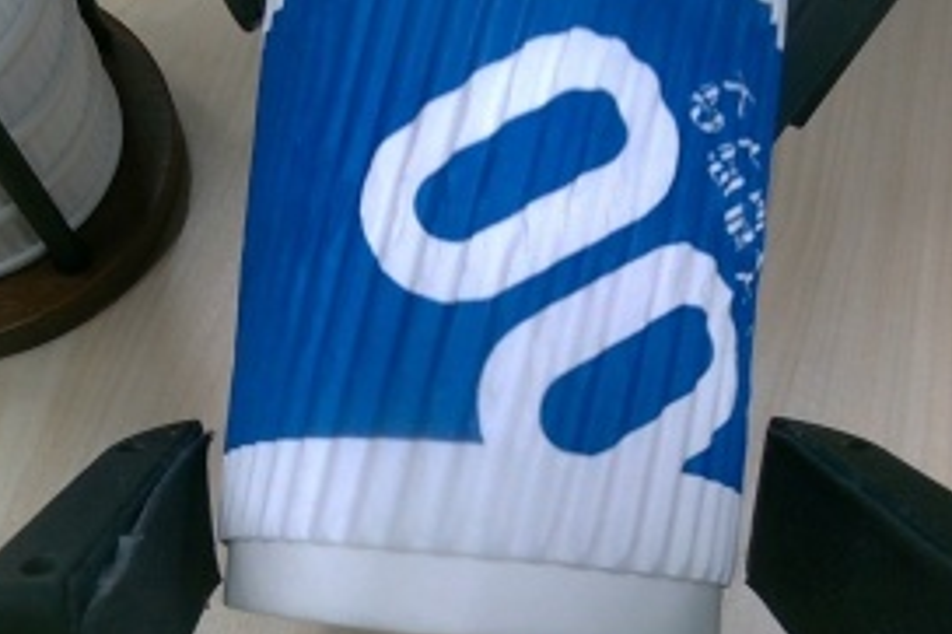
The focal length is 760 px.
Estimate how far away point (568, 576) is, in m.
0.07
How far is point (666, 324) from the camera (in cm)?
7.4
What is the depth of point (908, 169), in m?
0.22
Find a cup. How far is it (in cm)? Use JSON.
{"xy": [509, 173], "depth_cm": 7.1}
